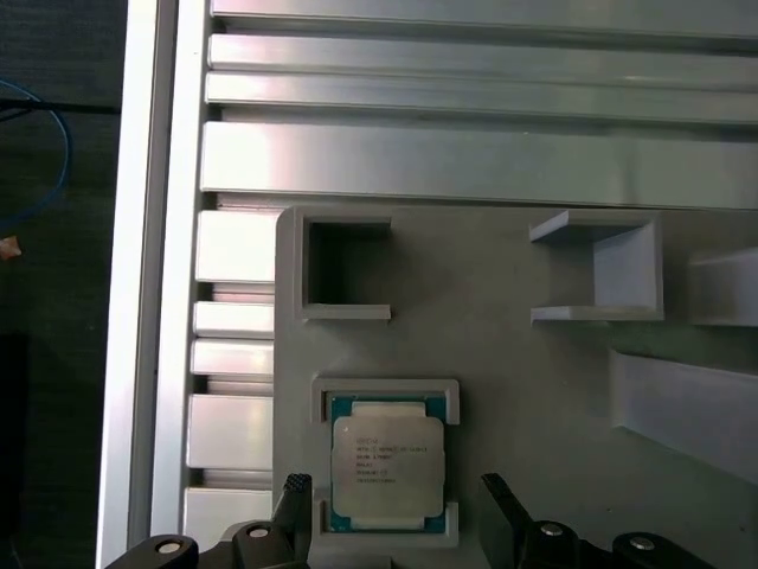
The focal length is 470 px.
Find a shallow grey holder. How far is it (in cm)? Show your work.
Position in the image: (622, 240)
Edge pixels: (595, 210), (598, 319)
Span in pixels = √((598 - 595)² + (319 - 210)²) = 109 px
Physical span ≈ 3.8 cm
Distance from the camera = focal length · physical span / span in pixels = 470 · 3.8 / 109 = 16.4 cm
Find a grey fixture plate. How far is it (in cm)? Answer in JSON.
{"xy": [462, 277], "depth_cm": 19.7}
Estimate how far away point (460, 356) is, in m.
0.20
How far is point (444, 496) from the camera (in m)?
0.18
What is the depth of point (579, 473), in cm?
19.4
